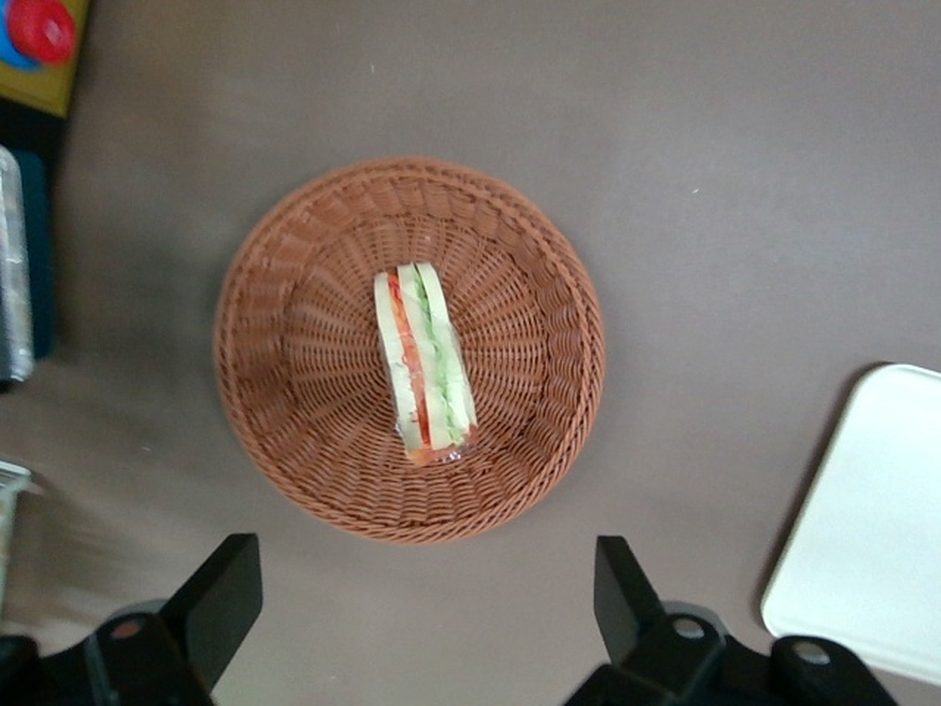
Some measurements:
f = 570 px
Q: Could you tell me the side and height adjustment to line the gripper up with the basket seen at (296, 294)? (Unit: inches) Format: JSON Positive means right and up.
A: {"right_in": -5.1, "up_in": 2.2}
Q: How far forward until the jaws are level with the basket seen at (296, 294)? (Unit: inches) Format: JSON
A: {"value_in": 12.3}
